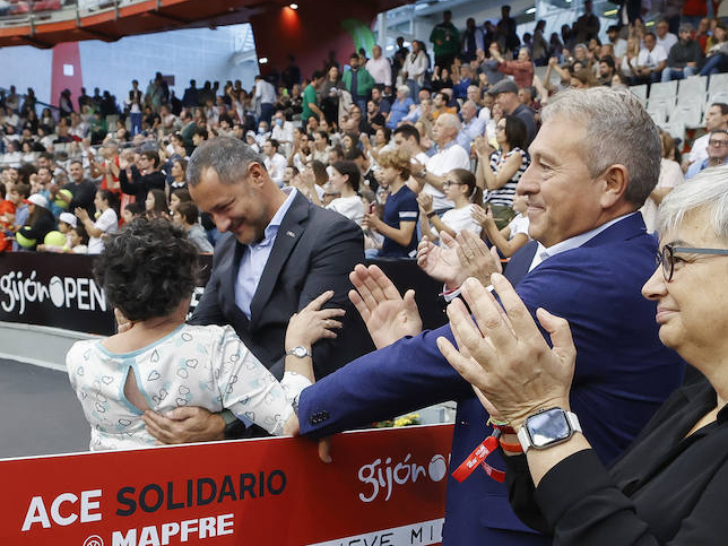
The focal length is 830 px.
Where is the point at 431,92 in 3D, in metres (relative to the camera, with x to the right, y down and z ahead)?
(1.08, -2.87, 13.44)

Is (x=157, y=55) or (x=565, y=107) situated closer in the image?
(x=565, y=107)

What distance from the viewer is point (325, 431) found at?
1.75 metres

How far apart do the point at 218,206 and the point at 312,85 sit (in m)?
15.0

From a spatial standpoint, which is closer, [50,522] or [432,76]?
[50,522]

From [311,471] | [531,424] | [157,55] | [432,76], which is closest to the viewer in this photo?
[531,424]

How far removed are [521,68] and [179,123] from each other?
11477 millimetres

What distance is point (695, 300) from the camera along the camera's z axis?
115cm

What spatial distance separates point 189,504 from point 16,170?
565 inches

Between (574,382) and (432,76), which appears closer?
(574,382)

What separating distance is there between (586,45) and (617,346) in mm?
12090

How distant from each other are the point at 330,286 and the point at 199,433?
72 centimetres

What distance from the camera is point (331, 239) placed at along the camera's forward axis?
8.44 ft

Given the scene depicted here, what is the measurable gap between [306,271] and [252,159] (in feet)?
1.27

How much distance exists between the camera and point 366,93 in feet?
52.0

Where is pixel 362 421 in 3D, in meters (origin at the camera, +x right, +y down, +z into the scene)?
(0.00, 0.31, 1.68)

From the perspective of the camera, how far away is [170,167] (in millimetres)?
14502

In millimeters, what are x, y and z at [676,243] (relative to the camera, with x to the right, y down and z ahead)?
(446, -40, 1180)

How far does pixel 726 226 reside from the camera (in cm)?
113

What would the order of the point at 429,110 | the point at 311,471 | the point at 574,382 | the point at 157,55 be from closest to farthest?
the point at 574,382 < the point at 311,471 < the point at 429,110 < the point at 157,55

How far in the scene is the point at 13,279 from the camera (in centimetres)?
1074

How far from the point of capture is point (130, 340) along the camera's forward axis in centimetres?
204

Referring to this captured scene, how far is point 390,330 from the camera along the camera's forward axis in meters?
1.94
